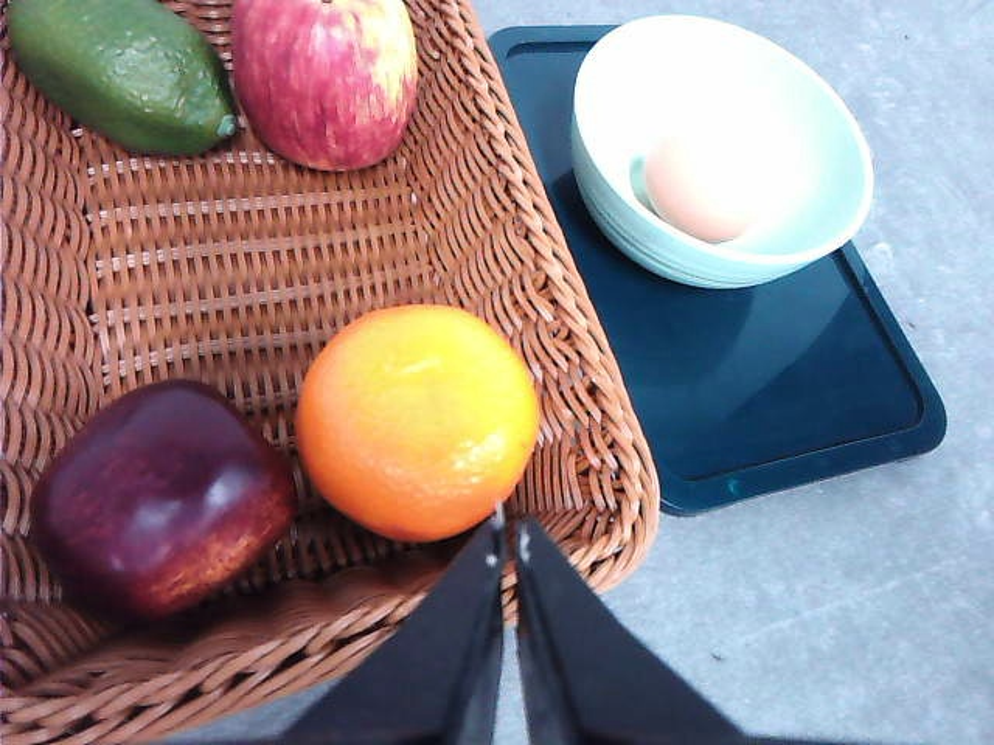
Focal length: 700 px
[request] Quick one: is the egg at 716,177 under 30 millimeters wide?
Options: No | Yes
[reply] No
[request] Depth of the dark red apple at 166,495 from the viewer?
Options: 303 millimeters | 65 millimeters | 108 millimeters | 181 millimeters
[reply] 181 millimeters
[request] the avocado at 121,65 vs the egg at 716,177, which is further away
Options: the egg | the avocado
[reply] the egg
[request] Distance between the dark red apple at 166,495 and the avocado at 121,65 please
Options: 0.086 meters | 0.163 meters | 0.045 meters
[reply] 0.163 meters
